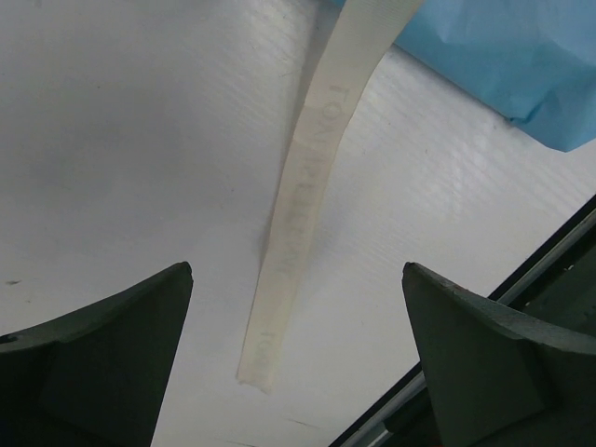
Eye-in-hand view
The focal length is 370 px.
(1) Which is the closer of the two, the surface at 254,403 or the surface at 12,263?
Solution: surface at 12,263
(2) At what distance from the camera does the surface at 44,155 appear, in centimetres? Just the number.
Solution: 15.7
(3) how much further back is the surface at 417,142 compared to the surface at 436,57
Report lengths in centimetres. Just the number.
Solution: 3.9
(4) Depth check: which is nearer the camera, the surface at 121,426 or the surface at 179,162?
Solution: surface at 121,426
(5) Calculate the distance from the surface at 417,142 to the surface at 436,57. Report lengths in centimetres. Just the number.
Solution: 4.8
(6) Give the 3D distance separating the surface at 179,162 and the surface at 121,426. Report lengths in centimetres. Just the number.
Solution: 11.4
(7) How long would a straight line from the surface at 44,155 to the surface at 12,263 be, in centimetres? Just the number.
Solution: 6.2
